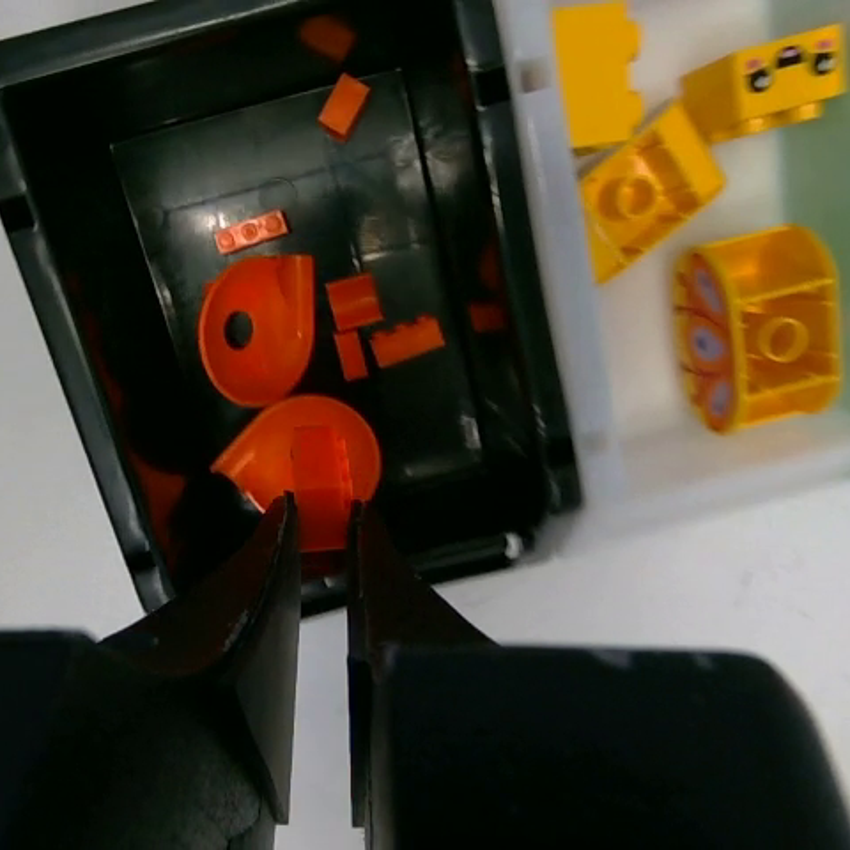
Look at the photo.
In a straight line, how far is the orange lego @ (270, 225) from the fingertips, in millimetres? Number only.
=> 116
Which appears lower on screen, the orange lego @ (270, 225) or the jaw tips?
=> the jaw tips
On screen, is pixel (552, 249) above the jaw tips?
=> yes
